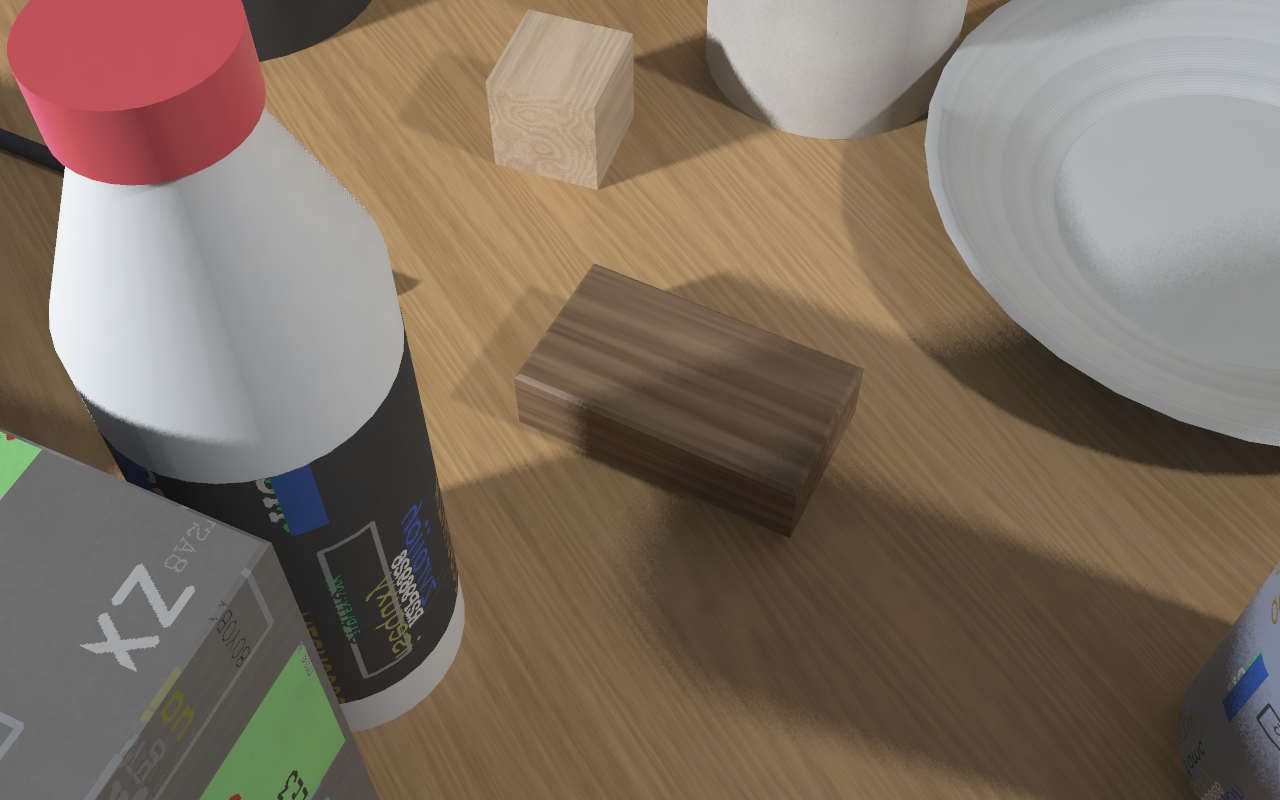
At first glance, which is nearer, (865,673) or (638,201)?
(865,673)

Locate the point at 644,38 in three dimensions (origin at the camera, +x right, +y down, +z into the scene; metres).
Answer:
(0.001, -0.108, 0.435)

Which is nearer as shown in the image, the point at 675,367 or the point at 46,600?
the point at 46,600

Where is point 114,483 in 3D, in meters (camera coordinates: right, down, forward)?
(-0.072, 0.011, 0.199)

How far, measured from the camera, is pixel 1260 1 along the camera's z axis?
41.7 centimetres

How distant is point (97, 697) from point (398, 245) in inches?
8.73

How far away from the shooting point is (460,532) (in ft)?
1.106

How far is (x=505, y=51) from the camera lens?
1.271 feet

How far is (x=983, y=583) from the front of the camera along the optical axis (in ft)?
1.079

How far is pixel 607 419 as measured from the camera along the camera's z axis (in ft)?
1.093

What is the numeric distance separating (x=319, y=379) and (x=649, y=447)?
0.418 ft

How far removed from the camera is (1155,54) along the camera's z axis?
41.7cm

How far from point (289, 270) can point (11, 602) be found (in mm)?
58

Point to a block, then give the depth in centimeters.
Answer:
(561, 98), 37.7 centimeters

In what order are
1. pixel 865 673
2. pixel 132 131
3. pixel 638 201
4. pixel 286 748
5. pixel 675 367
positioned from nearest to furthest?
1. pixel 132 131
2. pixel 286 748
3. pixel 865 673
4. pixel 675 367
5. pixel 638 201

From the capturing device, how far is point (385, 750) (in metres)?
0.307

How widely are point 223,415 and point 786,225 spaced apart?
211 mm

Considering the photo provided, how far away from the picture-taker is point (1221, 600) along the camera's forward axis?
1.071 ft
